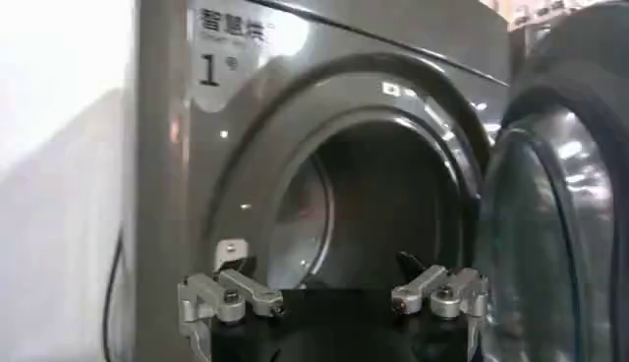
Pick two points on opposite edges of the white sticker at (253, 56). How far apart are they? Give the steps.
True span: about 11.0 cm
Endpoints: (192, 56), (291, 56)
Span in pixels = 291 - 192 = 99 px
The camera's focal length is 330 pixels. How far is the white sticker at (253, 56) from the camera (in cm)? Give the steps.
Depth = focal length * true span / span in pixels = 330 * 11.0 / 99 = 36.7 cm
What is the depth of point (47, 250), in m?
0.854
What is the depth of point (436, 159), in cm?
54.8
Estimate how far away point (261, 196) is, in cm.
37.7
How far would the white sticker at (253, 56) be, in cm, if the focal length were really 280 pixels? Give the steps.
Depth = focal length * true span / span in pixels = 280 * 11.0 / 99 = 31.1 cm
